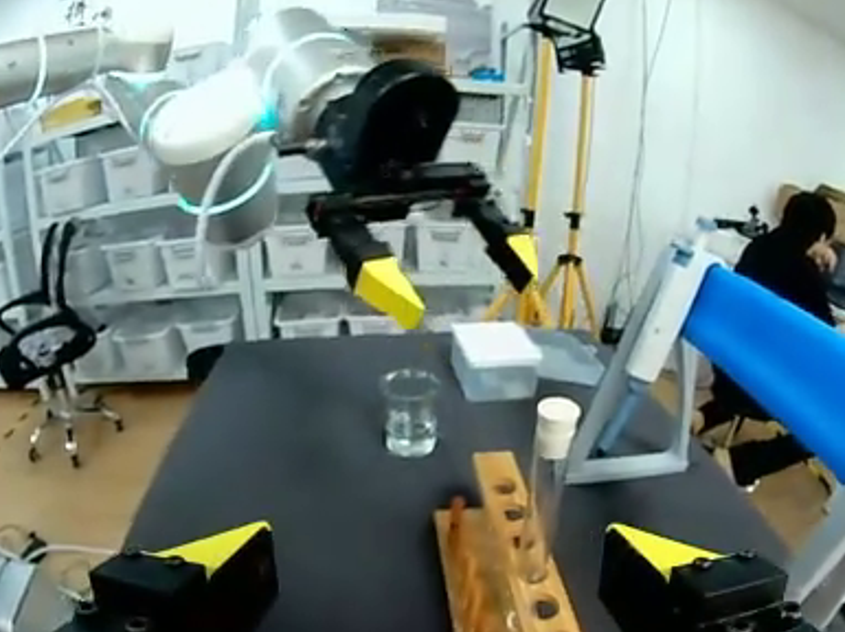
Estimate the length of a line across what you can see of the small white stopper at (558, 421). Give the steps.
Physical size ≈ 3.2 cm
Endpoints: (555, 460), (560, 399)
Apparent size = √((560 - 555)² + (460 - 399)²) = 61 px
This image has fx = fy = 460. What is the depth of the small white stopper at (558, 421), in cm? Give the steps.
Depth = focal length × physical size / apparent size = 460 × 3.2 / 61 = 24.1 cm
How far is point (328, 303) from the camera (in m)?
2.184
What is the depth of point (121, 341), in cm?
180.8
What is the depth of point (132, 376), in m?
1.926
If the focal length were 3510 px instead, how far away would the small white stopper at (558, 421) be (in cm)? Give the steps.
Depth = focal length × physical size / apparent size = 3510 × 3.2 / 61 = 184.1 cm
